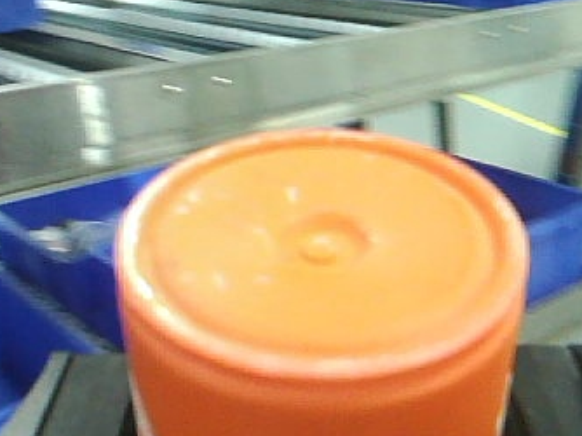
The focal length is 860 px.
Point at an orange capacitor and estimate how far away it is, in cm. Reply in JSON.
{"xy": [323, 377], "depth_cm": 7.7}
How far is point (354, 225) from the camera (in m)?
0.094
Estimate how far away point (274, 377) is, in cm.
7.7
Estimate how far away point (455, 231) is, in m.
0.094
